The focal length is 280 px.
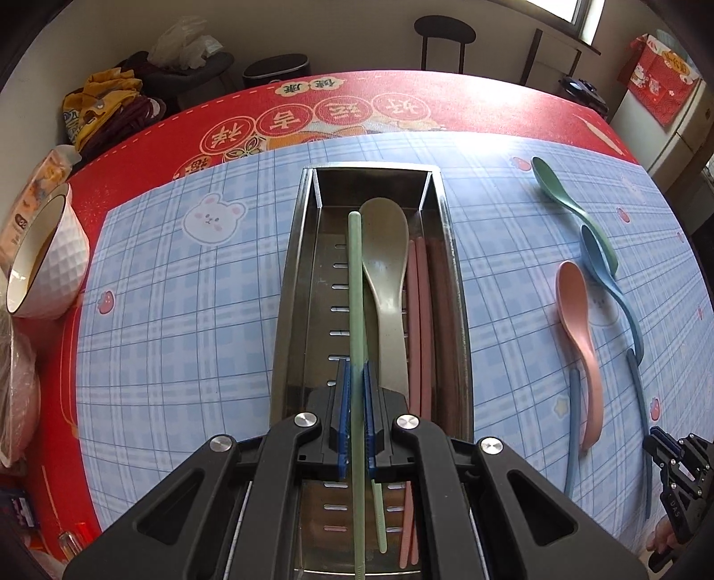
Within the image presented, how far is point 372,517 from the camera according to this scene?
12.6 centimetres

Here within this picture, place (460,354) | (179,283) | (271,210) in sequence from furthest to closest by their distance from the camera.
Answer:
(271,210) > (179,283) > (460,354)

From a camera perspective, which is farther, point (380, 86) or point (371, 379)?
point (380, 86)

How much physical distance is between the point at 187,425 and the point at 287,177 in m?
0.218

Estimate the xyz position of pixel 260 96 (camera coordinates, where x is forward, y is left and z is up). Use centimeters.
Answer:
(30.6, 13.8, 29.4)

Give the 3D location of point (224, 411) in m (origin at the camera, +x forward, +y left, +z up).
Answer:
(0.152, 0.084, -0.074)

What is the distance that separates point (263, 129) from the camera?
26.5 centimetres

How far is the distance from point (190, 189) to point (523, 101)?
52.3 centimetres

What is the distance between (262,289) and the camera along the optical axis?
7.28 inches

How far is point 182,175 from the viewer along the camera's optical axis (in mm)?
241

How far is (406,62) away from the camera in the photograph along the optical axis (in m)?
0.803

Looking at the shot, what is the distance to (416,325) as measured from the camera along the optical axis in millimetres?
169

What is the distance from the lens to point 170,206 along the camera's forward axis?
0.222 m

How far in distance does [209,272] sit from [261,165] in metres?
0.120

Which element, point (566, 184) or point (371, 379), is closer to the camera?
point (371, 379)

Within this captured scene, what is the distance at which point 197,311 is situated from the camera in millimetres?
179

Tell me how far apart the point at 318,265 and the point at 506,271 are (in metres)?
0.142
